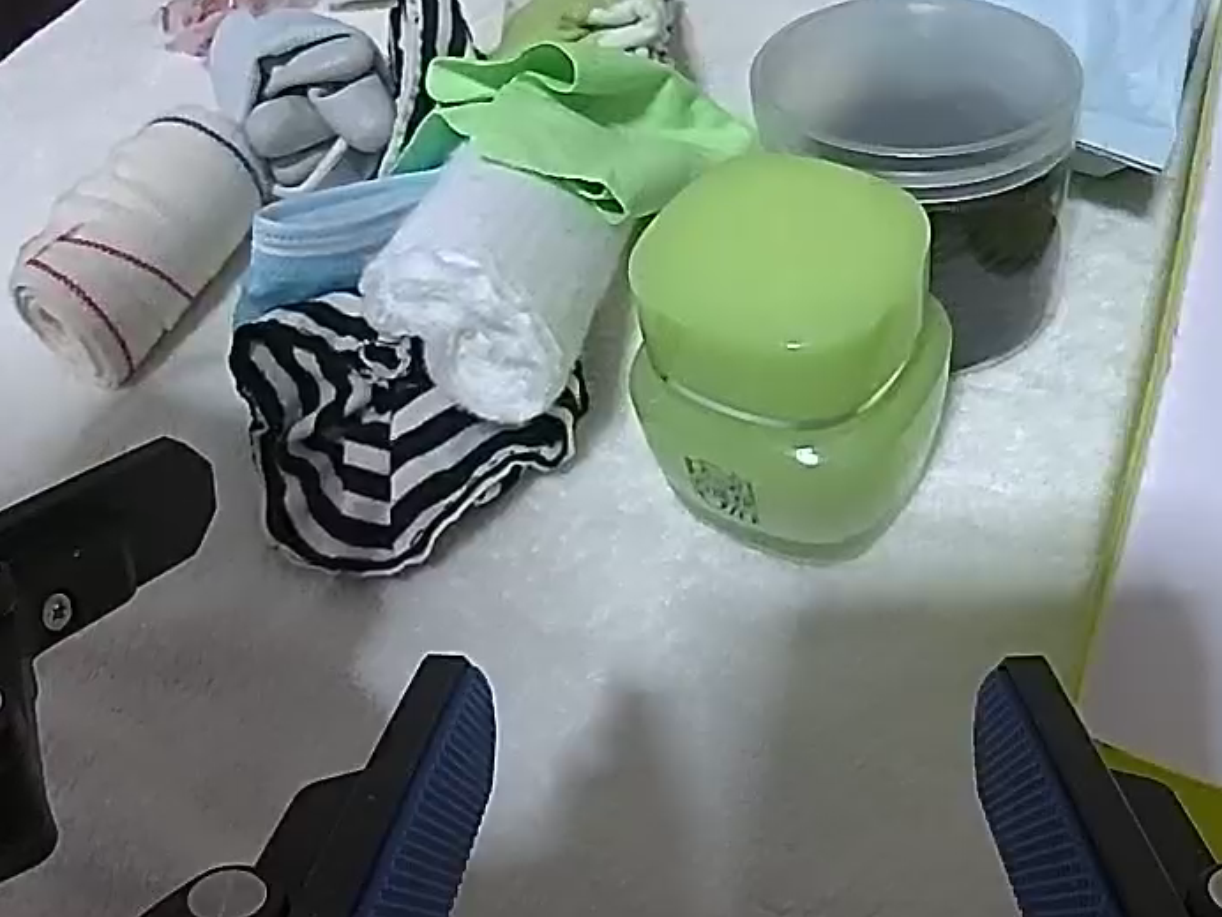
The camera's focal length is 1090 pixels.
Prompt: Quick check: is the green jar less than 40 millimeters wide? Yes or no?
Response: no

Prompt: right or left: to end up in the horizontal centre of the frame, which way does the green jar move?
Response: left

